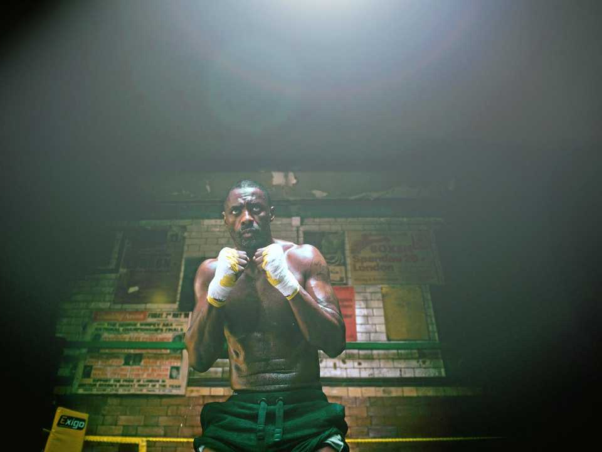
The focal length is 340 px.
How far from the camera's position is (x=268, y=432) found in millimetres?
1889

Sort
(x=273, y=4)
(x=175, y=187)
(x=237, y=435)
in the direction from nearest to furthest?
(x=237, y=435), (x=273, y=4), (x=175, y=187)

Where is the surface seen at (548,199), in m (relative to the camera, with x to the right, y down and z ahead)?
(2.23, -0.24, 3.30)

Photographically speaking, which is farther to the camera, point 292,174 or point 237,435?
point 292,174

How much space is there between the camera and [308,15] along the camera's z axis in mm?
2398

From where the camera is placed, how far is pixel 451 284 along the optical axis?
3460mm

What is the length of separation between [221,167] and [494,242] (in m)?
2.95

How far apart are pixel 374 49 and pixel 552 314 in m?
2.66

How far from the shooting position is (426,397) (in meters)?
3.03

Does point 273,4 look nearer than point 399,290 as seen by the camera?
Yes

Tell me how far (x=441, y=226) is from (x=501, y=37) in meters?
1.77

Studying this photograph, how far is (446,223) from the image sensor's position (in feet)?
12.3

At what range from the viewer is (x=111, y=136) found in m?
3.19

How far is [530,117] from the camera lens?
3273 mm

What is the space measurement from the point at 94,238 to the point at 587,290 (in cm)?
449

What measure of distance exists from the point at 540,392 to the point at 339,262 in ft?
6.31

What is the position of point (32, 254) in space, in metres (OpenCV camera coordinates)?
(-2.44, 0.26, 2.88)

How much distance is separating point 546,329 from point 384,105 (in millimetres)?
2400

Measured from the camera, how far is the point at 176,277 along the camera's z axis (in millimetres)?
3247

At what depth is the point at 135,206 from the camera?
3.56 metres

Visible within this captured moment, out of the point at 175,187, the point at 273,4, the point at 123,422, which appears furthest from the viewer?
the point at 175,187

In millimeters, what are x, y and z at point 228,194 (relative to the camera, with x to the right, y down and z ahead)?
(-534, -228, 2444)

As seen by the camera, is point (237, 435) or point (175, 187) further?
point (175, 187)
